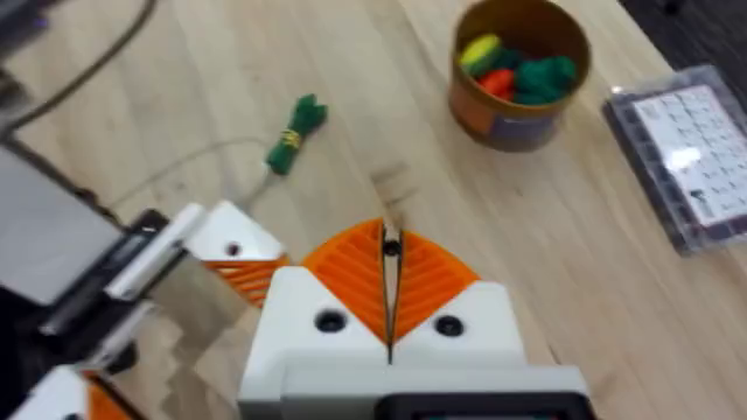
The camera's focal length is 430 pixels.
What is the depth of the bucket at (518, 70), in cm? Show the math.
Actual size ~ 13.0 cm
Opposite edges: (452, 75), (586, 75)
Size in the image = 586 - 452 = 134 px
Depth = focal length * actual size / size in the image = 430 * 13.0 / 134 = 41.7 cm
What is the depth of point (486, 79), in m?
0.46
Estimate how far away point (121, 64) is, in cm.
52.9
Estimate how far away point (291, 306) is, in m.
0.14
